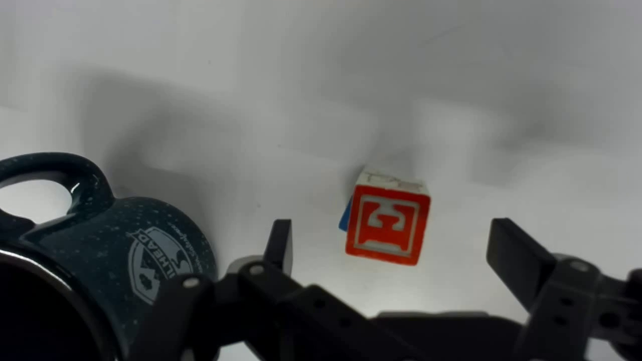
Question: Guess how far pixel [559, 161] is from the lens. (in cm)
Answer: About 18.4 cm.

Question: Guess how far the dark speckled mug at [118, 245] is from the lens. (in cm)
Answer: About 17.1 cm.

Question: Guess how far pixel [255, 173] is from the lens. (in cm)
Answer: About 21.6 cm.

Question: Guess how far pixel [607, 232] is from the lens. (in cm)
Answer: About 18.7 cm.

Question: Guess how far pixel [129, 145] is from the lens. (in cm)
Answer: About 22.7 cm.

